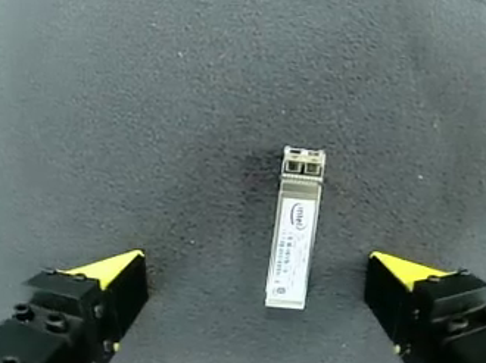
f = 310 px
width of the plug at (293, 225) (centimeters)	1.4
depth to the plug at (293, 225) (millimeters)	100
